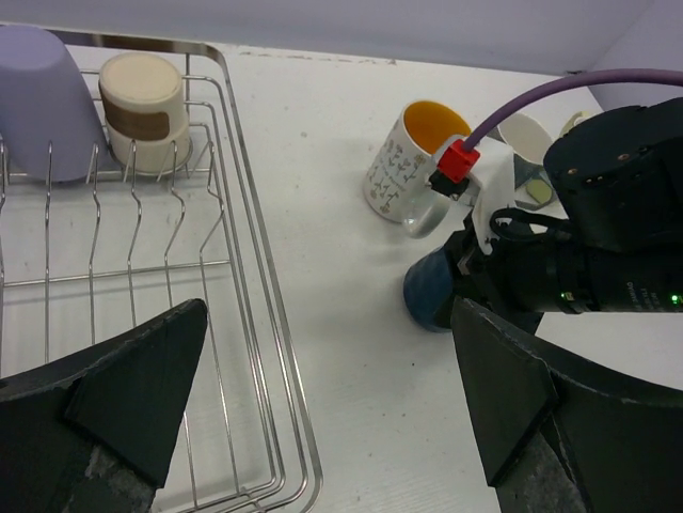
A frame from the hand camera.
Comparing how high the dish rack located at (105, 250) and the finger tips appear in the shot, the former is higher.
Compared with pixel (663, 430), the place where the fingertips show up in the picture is higher.
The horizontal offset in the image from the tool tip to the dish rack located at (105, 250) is 0.22 m to the left.
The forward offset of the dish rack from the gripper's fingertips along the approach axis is 0.18 m.
